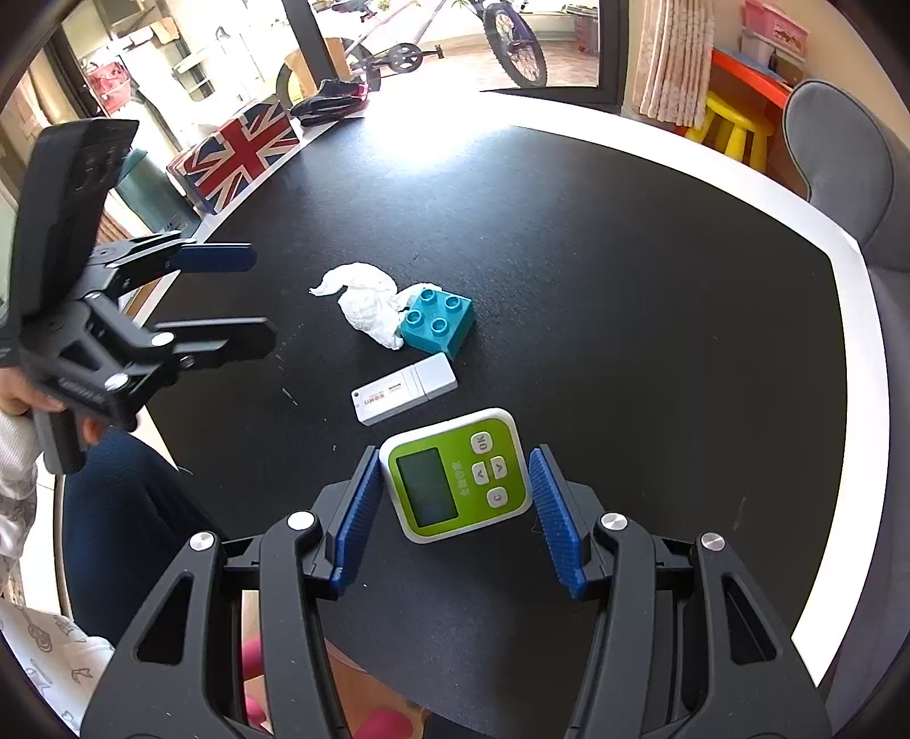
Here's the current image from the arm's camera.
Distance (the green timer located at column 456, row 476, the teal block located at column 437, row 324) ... 9.5 centimeters
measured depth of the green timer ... 11.2 centimeters
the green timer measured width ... 4.6 centimeters
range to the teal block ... 18.5 centimeters
